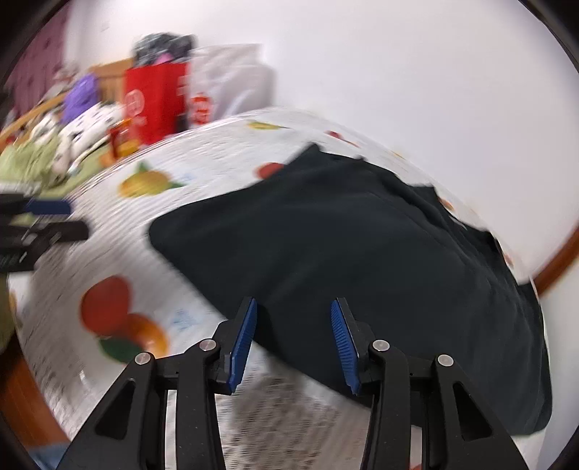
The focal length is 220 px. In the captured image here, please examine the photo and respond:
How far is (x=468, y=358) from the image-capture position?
0.140 metres

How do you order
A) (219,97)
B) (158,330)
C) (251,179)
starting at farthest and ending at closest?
(219,97)
(251,179)
(158,330)

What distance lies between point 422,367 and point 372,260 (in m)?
0.116

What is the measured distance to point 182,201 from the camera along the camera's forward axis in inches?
7.54

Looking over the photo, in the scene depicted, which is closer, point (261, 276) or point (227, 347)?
point (227, 347)

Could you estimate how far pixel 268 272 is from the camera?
0.499ft

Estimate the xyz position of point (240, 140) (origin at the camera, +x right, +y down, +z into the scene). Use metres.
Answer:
(-0.082, -0.160, 0.308)

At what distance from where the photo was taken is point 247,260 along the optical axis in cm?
15.6

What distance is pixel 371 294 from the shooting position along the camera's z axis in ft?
0.519

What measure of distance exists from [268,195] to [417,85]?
49.2cm

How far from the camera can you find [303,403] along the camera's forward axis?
10.8 centimetres

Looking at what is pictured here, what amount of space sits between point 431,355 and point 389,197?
0.643 feet

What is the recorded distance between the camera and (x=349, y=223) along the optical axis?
0.629ft

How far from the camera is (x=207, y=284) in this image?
5.63 inches

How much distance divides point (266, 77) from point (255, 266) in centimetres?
61.4

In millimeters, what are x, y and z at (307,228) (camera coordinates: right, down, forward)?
(11, -14, 180)

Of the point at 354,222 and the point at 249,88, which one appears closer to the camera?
the point at 354,222

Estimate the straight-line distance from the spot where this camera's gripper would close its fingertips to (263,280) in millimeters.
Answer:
32

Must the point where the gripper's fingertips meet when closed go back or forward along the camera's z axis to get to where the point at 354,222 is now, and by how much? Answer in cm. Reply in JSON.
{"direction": "forward", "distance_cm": 6.5}

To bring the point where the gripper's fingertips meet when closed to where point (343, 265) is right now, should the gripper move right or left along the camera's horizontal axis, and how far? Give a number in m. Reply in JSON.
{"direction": "right", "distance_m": 0.036}

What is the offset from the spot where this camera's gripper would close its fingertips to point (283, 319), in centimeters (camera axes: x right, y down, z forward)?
(-0.8, 1.0, 0.6)

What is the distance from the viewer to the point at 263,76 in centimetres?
50.5

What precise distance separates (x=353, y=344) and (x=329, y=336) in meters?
0.060

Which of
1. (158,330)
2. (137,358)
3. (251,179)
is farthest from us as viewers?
(251,179)

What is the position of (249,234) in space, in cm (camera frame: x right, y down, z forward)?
(-3.5, -0.9, 17.1)

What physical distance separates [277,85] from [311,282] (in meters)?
0.602

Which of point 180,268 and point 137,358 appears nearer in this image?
point 137,358
